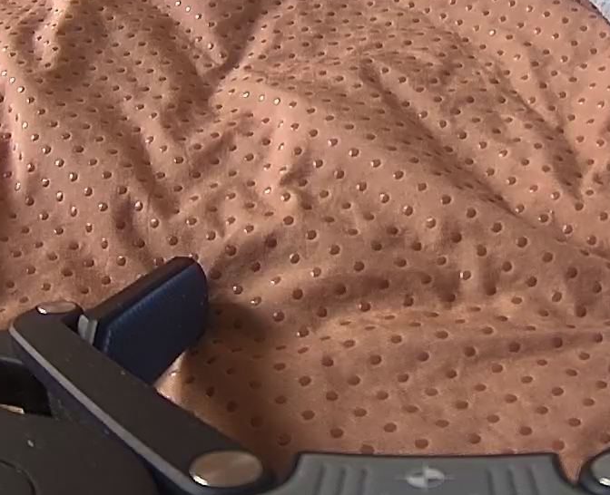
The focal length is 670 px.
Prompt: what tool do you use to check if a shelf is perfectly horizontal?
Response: a spirit level

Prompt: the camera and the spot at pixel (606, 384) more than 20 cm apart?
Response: No.

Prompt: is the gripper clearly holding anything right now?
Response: no, it doesn't look like it's gripping anything.

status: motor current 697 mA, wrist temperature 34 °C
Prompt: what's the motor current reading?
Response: the motor current is 697 mA.

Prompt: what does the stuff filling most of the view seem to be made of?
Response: it seems to be soft fabric with little shiny raised dots.

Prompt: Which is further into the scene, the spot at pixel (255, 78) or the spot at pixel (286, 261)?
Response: The spot at pixel (255, 78).

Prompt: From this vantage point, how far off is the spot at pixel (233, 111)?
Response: Approx. 19.6 cm.

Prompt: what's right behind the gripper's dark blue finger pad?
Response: a wrinkled orange-brown blanket or cloth covered in dots is behind the pad.

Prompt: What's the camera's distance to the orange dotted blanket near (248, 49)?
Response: Approx. 22.3 cm.

